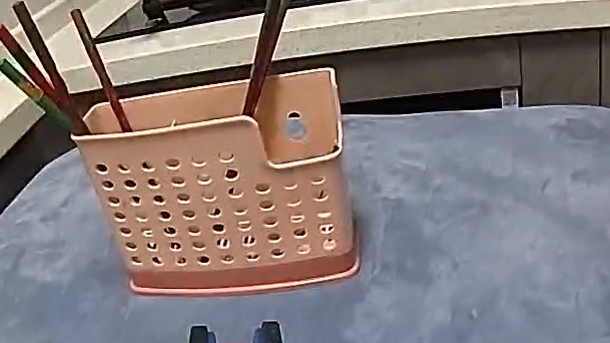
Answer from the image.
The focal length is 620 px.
[request] Determine the physical width of the pink perforated holder. Measure in m. Just the number.
[reply] 0.176
[request] how far is it the pink perforated holder near x=215, y=201 to the brown chopstick near x=104, y=78
Measure in m. Just the number.
[reply] 0.132
[request] how far away is the brown chopstick near x=104, y=78 from the camera in this shot
Measure in m. Just the number.
[reply] 0.466
